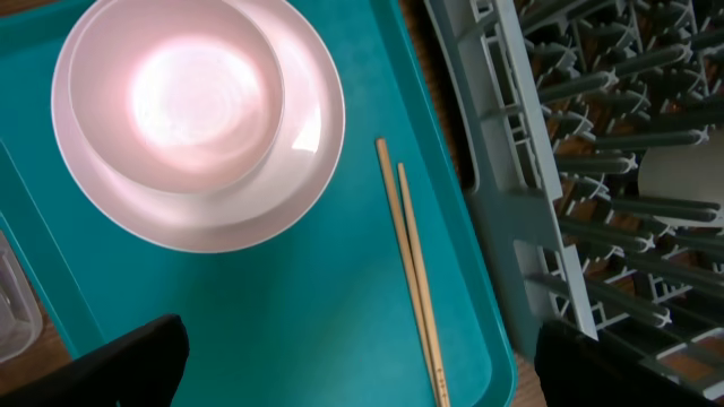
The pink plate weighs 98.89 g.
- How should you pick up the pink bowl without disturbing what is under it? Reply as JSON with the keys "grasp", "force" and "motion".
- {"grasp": "pinch the rim with one finger inside and one outside", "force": "gentle but firm enough not to slip", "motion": "lift slowly straight up, keeping it level"}
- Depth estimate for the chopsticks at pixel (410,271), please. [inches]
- 11.5 in
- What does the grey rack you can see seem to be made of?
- The grey rack seems to be made of plastic.
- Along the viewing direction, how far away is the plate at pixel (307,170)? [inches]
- 10.6 in
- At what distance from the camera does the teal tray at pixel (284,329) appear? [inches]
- 11.3 in
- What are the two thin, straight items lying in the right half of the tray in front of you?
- They are a pair of chopsticks.
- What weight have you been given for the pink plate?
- The pink plate's weight is given as 98.89 g.
